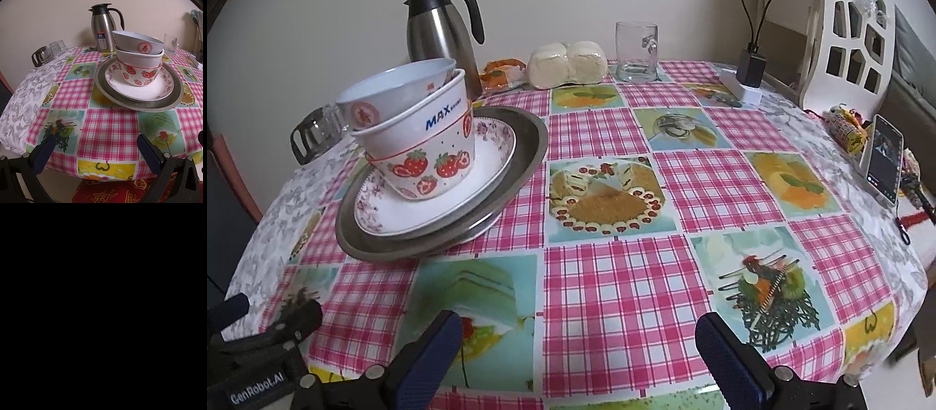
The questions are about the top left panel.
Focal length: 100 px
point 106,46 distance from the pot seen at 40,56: 41 cm
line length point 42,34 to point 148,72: 80 cm
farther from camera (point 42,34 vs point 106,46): point 42,34
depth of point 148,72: 17 cm
